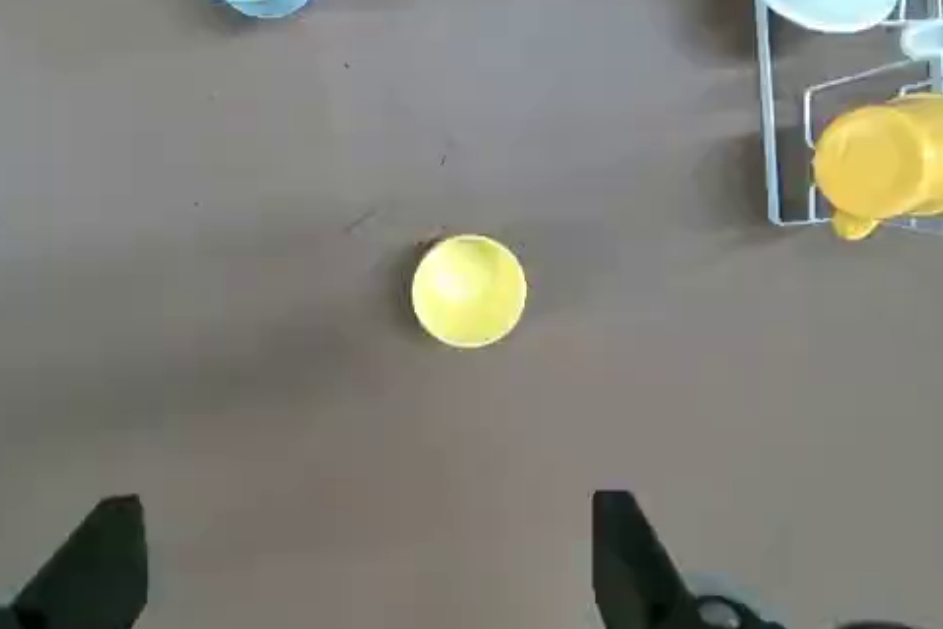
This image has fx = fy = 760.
- how far the yellow IKEA cup seen at (910, 156) from gripper fingers
Measure in inches. Leave out the unit.
= 15.6
